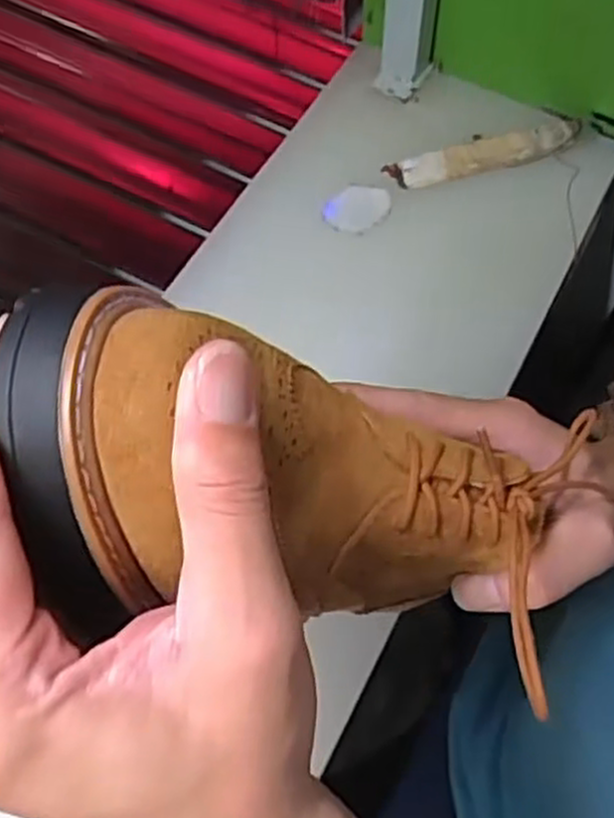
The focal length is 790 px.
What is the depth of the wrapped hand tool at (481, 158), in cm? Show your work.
Opposite edges: (383, 174), (581, 127)
True size across the view ≈ 15.4 cm
Size in the image = sqrt((581 - 383)^2 + (174 - 127)^2) = 204 px
Distance = focal length * true size / size in the image = 790 * 15.4 / 204 = 59.6 cm
